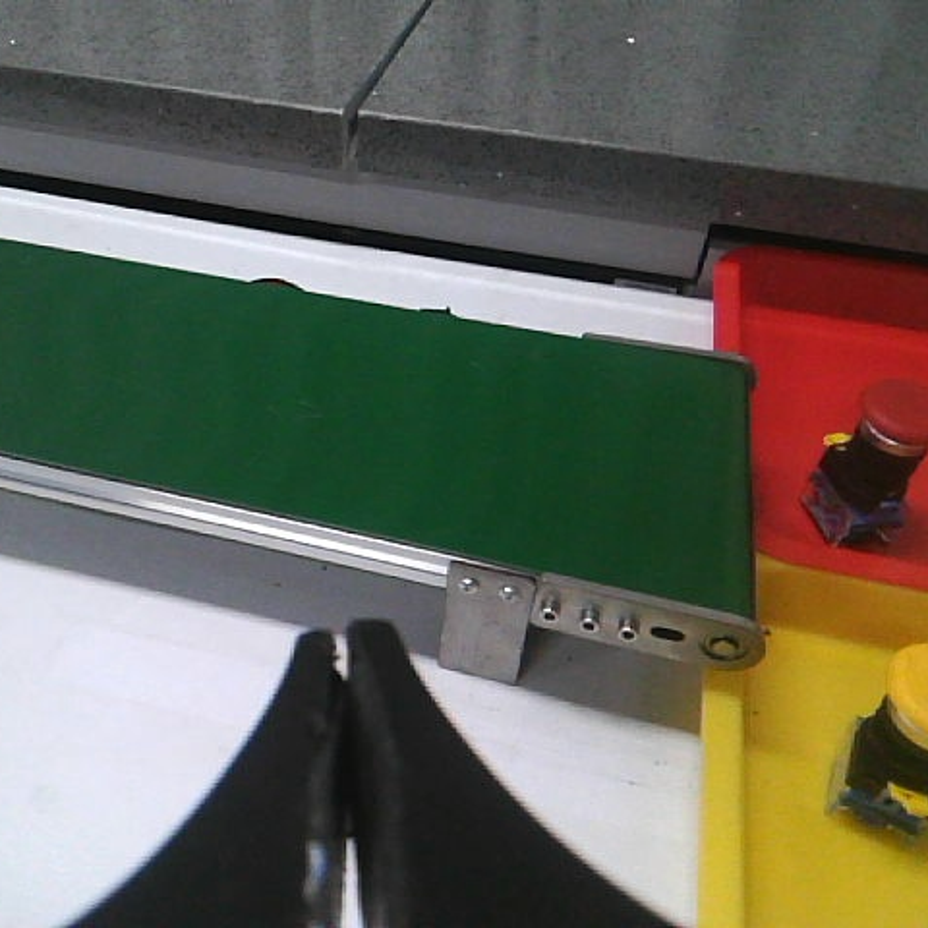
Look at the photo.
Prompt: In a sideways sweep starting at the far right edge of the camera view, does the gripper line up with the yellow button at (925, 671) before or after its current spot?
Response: before

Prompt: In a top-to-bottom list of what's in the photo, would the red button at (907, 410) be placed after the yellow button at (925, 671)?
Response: no

